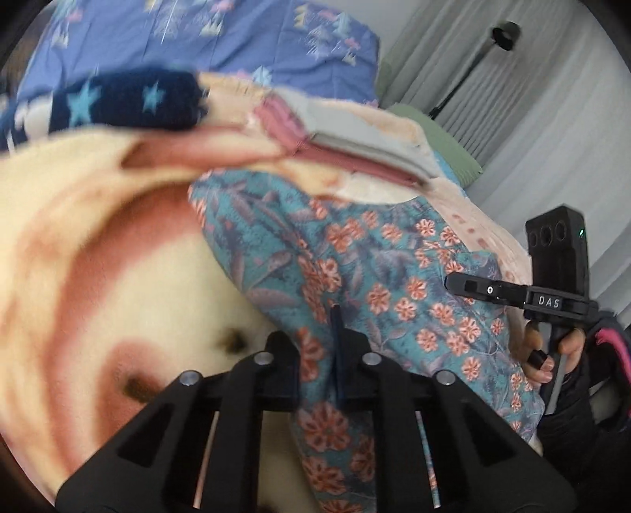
Can you tell how far the cream blanket near (118, 276) is from the camera?
roughly 4.0 inches
What's the distance from my viewpoint to the spot at pixel (247, 96)?
roughly 15.9 inches
Tell me the distance from the viewpoint to the spot at pixel (342, 337).
roughly 3.6 inches
The spot at pixel (298, 44) is it farther from camera than the spot at pixel (466, 80)? Yes or no?
no
the depth at the spot at pixel (191, 205)?
roughly 6.0 inches
